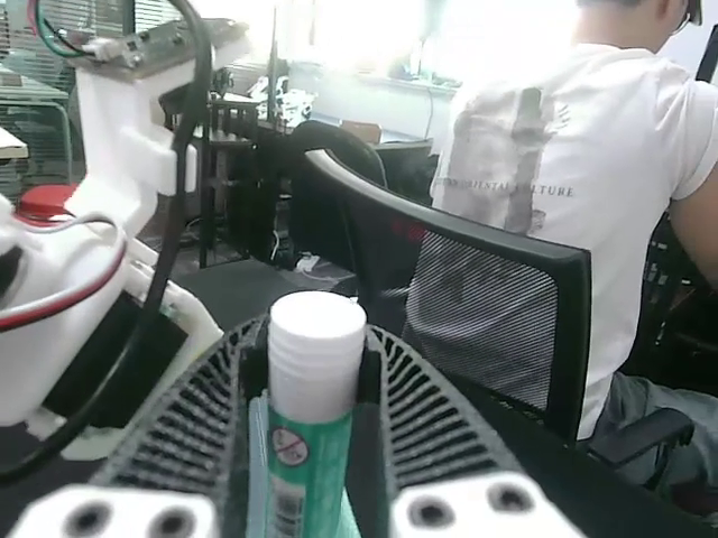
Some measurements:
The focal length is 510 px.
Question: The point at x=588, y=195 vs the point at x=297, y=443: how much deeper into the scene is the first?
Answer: about 0.47 m

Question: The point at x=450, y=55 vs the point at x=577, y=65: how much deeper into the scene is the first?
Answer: about 2.09 m

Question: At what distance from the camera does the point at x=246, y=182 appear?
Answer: about 2.26 m

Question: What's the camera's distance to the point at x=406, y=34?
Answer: about 2.82 m

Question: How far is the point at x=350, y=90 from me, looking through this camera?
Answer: about 2.81 m

